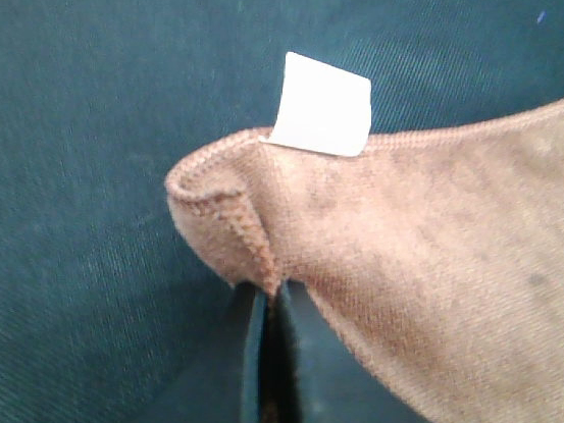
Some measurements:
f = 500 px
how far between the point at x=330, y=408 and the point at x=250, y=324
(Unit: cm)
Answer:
3 cm.
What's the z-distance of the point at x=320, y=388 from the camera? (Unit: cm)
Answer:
8 cm.
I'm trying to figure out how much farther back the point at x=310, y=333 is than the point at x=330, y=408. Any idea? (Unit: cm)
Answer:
2 cm.
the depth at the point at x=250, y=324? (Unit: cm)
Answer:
10 cm.
